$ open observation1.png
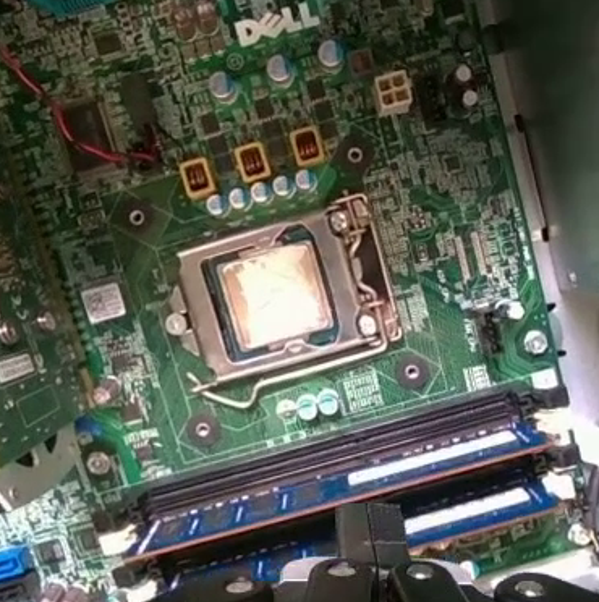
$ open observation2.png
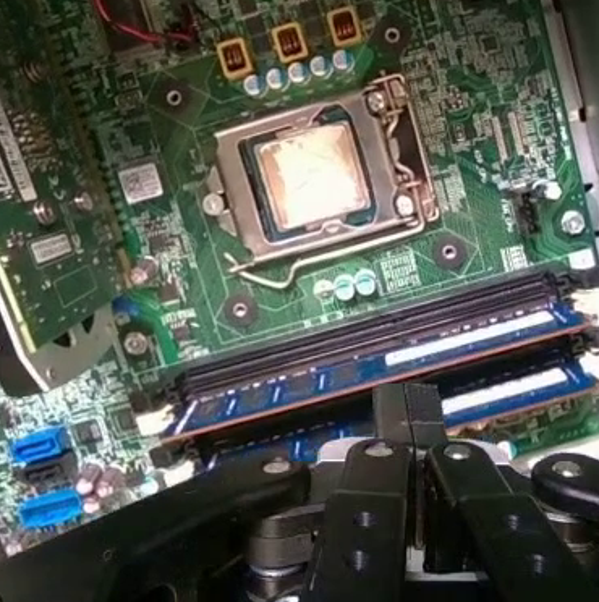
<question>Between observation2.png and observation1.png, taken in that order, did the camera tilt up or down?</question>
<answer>up</answer>
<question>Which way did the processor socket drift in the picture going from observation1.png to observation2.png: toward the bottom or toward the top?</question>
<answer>toward the top</answer>
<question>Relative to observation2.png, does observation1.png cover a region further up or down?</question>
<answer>up</answer>
